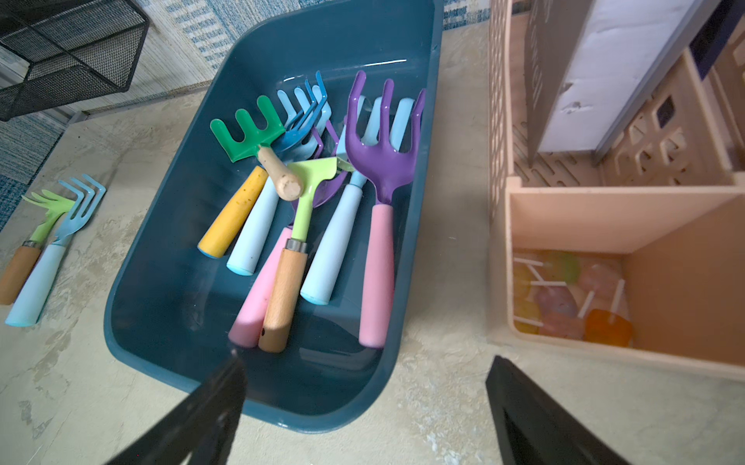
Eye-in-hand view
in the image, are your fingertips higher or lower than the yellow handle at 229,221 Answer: Lower.
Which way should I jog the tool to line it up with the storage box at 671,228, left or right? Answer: Right.
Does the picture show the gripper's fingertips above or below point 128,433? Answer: Above.
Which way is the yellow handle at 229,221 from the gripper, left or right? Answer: Left.
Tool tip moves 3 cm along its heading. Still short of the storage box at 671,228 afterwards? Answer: Yep.
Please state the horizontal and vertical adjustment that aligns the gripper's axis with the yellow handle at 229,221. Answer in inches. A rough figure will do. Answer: Left: 6 in; down: 1 in.
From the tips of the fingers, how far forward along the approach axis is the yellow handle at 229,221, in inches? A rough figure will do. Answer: Approximately 7 in.
